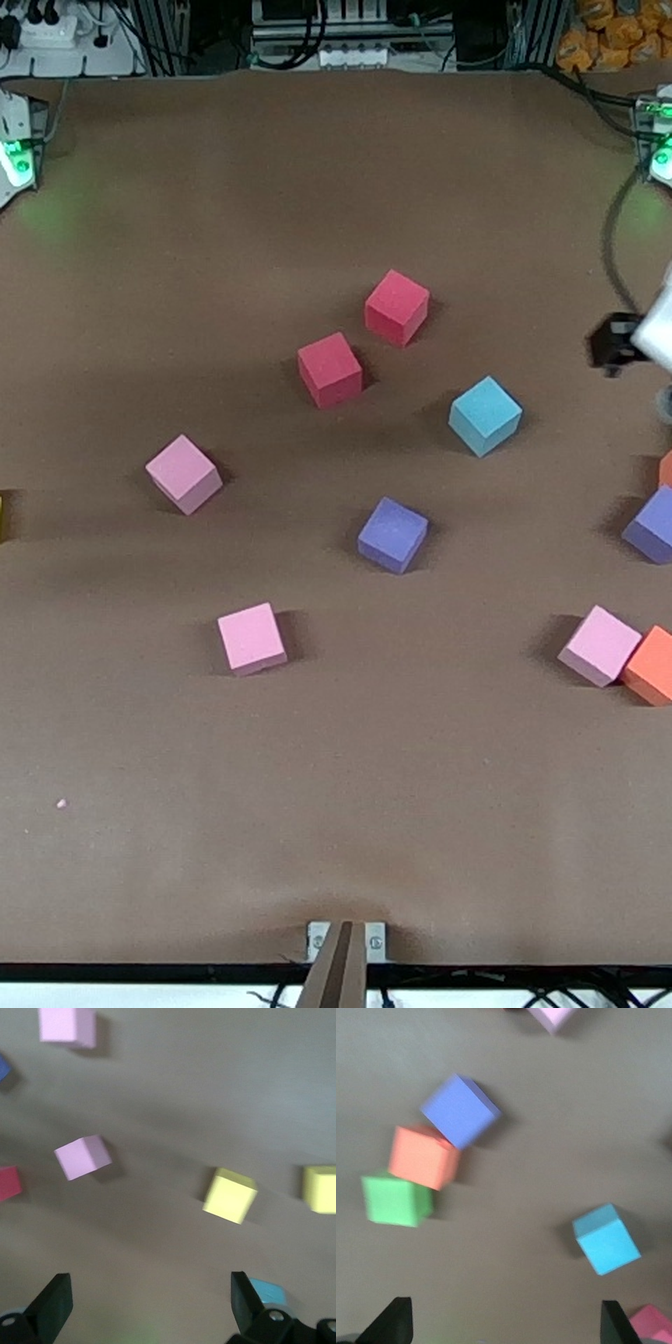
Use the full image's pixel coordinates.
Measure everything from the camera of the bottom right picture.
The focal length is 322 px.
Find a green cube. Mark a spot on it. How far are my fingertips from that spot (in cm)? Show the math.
Where the fingertips would meet: at (506, 1316), depth ≈ 16.4 cm
Green cube: at (395, 1200), depth ≈ 40.3 cm
Forward = object depth - fingertip depth = 40.3 - 16.4 = 23.9 cm
Right of the fingertips ≈ -15.5 cm
Down from the fingertips ≈ -5.6 cm
Straight-line distance = √(forward² + right² + down²) = √(23.9² + (-15.5)² + (-5.6)²) = 29.0 cm
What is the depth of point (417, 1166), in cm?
37.9
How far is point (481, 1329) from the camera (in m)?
0.522
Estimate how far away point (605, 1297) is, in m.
0.493
